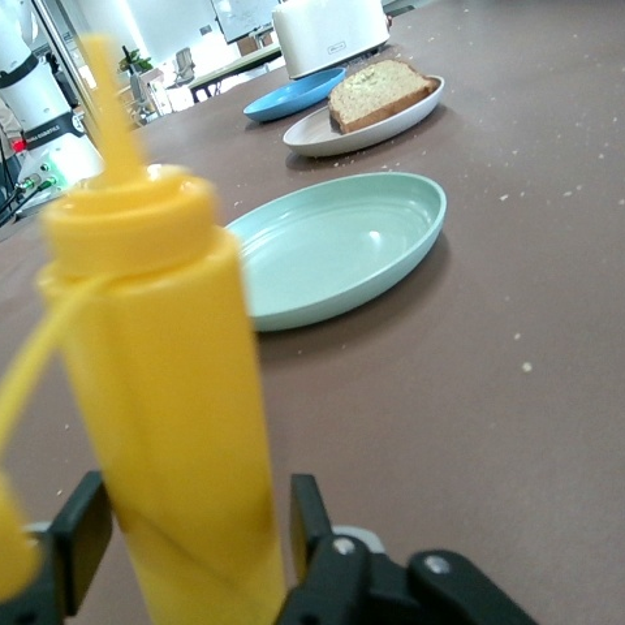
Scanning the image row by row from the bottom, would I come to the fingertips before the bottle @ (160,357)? yes
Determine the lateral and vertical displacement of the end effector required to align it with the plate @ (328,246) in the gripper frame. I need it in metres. 0.082m right and 0.085m up
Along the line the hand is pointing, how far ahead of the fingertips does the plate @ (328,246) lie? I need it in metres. 0.231m
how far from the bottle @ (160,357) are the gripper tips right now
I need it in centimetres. 8.6cm
